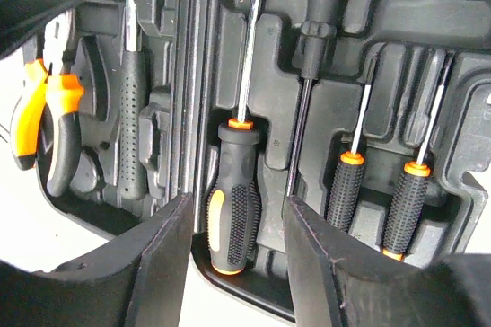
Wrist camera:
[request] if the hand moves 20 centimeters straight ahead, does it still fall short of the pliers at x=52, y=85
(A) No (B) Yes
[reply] (A)
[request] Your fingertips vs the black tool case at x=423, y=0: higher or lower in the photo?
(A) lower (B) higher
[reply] (A)
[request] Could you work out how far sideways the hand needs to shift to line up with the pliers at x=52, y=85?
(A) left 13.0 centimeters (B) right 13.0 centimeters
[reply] (A)
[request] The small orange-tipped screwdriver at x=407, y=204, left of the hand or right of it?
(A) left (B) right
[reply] (B)
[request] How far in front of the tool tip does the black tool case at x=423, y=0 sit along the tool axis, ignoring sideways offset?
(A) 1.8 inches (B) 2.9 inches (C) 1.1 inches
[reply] (B)
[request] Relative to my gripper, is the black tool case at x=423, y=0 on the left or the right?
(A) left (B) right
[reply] (B)
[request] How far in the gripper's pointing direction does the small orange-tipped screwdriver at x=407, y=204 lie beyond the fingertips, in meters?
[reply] 0.007 meters
